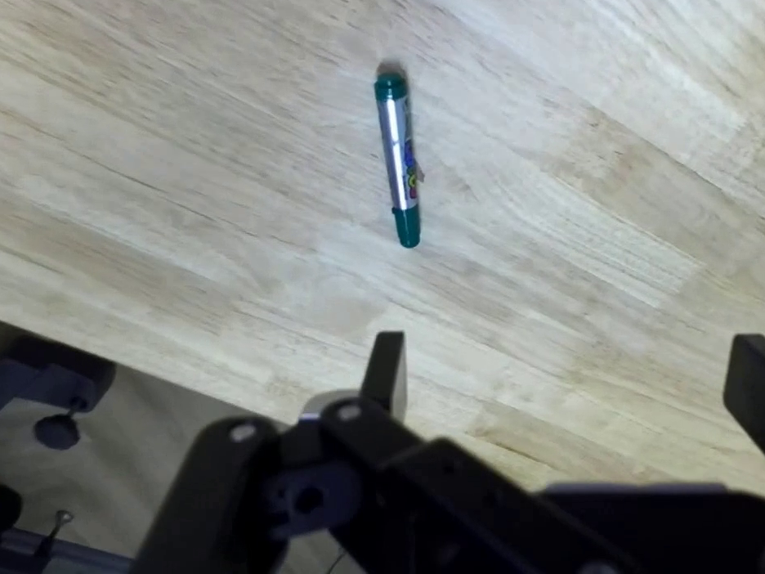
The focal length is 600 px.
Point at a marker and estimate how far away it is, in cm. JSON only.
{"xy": [391, 84], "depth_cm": 35.2}
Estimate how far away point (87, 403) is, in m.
1.25
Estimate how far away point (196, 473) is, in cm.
9.6
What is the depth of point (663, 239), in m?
0.44
